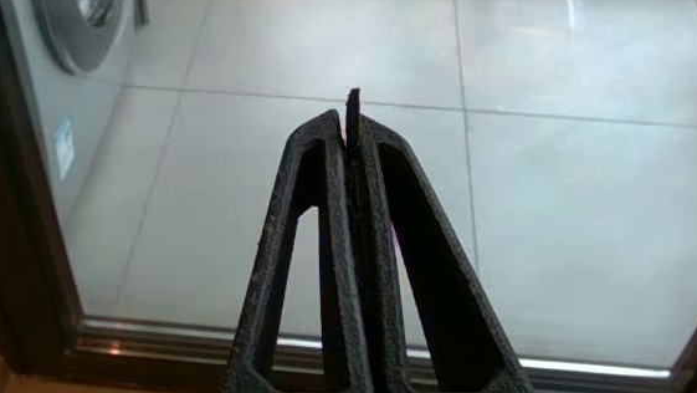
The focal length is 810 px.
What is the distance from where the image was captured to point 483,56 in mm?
838

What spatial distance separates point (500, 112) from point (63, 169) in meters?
0.523

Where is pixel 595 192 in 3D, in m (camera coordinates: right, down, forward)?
(0.266, -0.004, 0.910)

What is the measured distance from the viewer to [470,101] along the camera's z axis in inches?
32.99

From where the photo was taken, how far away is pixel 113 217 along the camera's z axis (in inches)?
39.90

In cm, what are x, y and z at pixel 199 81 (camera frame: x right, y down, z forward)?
(-16.2, -12.3, 87.2)

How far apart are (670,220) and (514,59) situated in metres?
0.271

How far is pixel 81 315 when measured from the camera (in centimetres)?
114.6

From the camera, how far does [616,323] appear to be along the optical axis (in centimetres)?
107.5

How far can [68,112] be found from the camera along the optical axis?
0.922m

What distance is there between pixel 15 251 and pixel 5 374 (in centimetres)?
27.2

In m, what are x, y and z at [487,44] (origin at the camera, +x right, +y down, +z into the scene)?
(0.138, -0.152, 0.834)

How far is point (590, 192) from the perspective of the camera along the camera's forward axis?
0.910 m

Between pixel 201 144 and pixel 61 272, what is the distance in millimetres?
309

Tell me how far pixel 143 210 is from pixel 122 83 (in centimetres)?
16.5

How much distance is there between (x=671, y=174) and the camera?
0.885 m

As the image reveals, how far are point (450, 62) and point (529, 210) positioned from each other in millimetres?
206

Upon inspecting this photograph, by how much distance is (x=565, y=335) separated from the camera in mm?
1100
